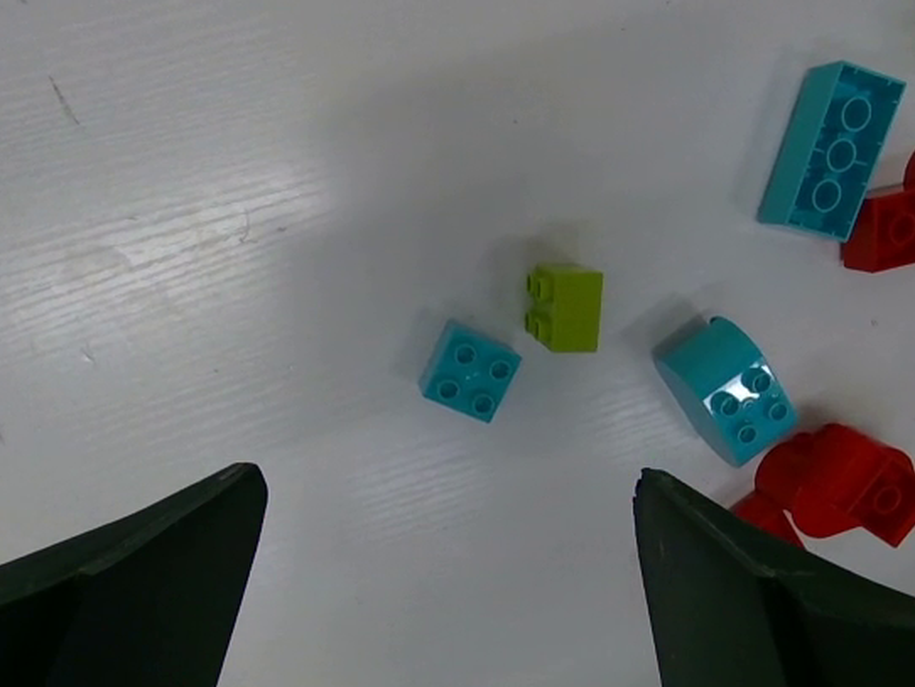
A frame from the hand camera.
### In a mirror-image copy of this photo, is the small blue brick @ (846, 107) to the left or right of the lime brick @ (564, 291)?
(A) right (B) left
B

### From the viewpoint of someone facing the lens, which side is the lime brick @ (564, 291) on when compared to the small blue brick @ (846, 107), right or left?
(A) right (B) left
A

